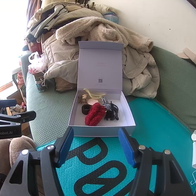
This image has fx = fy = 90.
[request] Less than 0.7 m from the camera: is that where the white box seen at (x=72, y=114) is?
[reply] Yes.
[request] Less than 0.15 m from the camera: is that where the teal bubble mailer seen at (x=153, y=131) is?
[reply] No.
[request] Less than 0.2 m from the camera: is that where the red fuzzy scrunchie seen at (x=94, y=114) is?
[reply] No.
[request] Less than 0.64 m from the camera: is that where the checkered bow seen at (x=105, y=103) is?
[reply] Yes.
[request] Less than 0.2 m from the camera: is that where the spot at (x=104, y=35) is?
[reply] No.
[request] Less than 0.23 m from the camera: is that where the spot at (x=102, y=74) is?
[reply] No.
